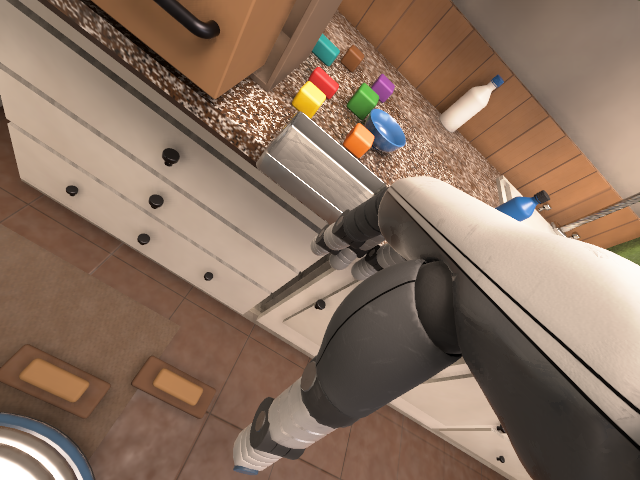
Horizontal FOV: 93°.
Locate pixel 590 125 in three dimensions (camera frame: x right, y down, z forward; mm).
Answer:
(898, -380, 1006)

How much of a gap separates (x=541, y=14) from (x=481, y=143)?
368 mm

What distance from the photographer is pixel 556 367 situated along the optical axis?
0.064m

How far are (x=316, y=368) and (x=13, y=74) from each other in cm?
101.0

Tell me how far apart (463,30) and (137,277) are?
1338 mm

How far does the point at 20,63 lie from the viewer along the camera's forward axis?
2.173ft

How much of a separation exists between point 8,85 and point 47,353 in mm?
712

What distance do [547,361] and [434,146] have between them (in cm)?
89.1

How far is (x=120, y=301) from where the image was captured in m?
1.052

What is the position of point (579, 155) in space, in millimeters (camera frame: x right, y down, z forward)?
(853, -278, 996)

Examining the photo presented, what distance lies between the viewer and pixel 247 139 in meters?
0.458

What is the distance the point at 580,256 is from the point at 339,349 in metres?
0.078

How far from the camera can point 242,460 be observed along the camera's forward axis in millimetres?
163

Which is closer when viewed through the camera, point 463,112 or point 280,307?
point 463,112

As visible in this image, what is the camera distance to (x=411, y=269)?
10.5cm

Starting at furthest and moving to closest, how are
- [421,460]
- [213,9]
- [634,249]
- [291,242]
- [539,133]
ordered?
[421,460]
[634,249]
[539,133]
[291,242]
[213,9]

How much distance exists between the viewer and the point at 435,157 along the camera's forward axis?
0.827 meters

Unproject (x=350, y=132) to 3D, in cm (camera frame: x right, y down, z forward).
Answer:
(5.9, -20.7, 58.2)

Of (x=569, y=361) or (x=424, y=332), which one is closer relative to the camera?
(x=569, y=361)

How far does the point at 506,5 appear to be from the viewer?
86.8 cm

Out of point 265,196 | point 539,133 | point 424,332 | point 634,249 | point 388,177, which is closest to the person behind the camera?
point 424,332

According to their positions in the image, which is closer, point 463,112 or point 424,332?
point 424,332

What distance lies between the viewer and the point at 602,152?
104.9cm
